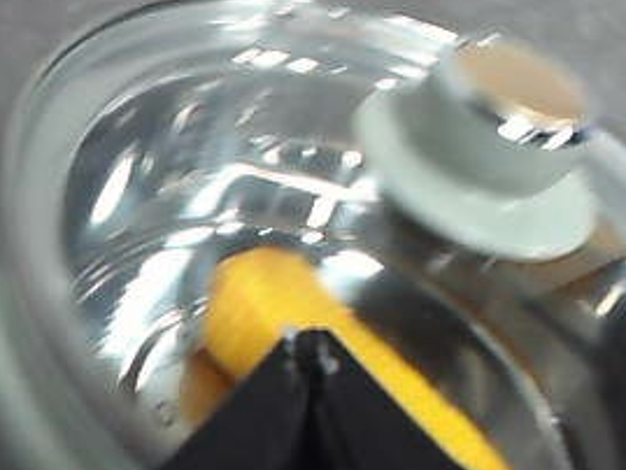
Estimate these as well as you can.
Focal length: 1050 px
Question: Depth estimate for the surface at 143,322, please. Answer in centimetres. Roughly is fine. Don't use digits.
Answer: thirty-seven centimetres

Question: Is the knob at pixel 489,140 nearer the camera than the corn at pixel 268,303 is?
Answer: yes

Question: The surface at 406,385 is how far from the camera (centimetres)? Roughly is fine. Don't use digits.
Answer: thirty-three centimetres

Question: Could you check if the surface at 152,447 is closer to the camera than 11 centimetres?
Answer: no

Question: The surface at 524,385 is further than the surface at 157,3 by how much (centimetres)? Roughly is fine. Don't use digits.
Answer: five centimetres

